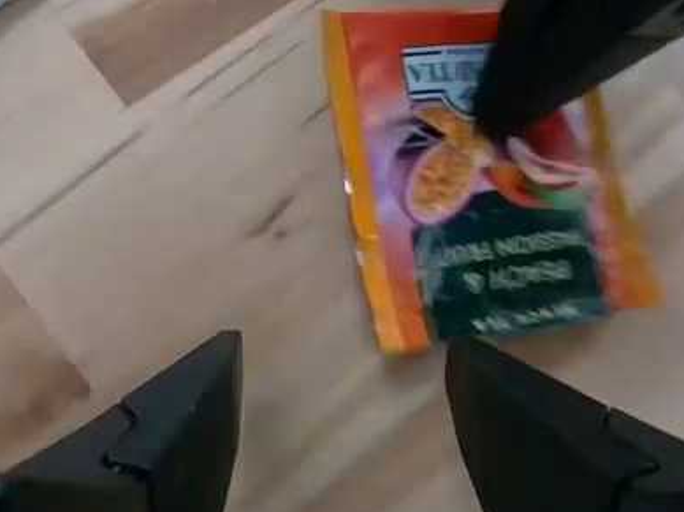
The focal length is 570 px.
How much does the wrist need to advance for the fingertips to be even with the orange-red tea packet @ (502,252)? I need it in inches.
0.9 inches.

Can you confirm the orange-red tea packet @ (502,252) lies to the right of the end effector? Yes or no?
Yes.

